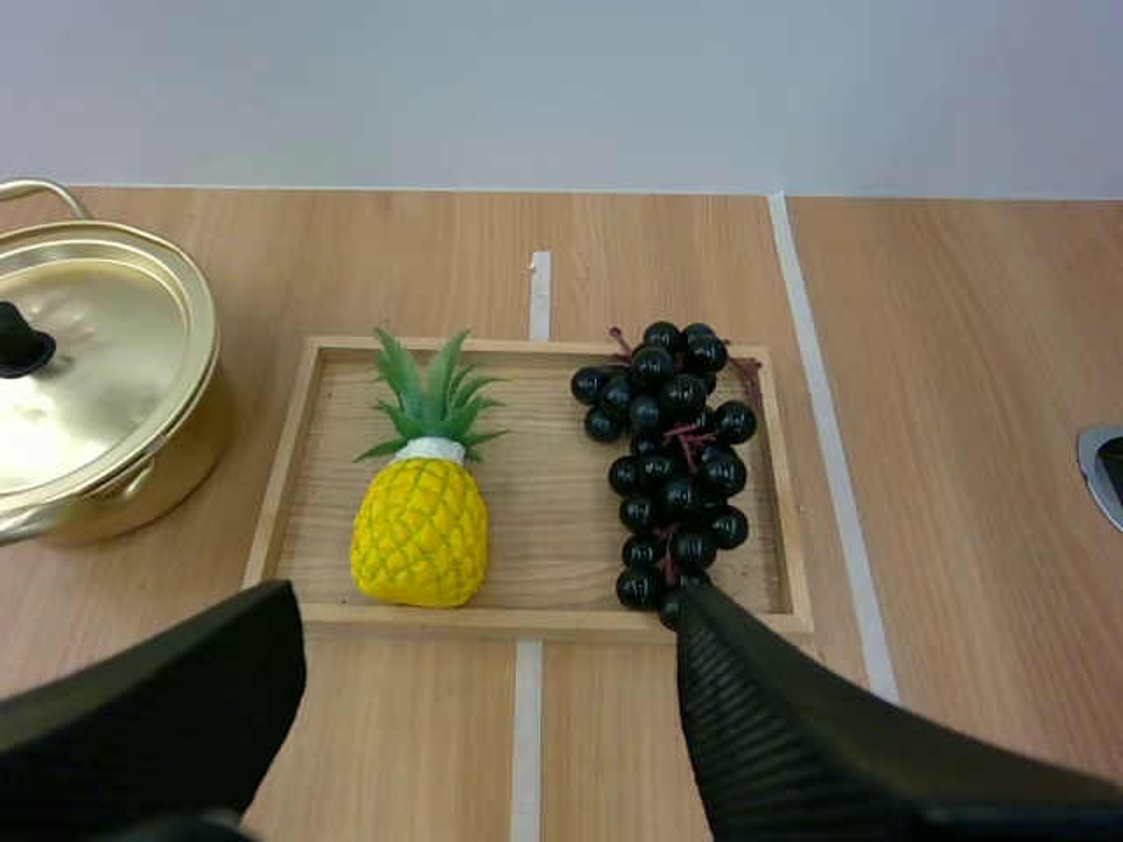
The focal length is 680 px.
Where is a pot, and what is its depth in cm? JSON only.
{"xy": [71, 402], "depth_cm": 29.9}
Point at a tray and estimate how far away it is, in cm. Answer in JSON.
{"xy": [544, 507], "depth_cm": 34.8}
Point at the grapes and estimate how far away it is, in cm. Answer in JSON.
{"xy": [681, 399], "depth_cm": 31.1}
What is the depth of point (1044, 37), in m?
0.380
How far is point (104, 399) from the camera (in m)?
0.302
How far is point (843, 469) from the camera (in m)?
0.370
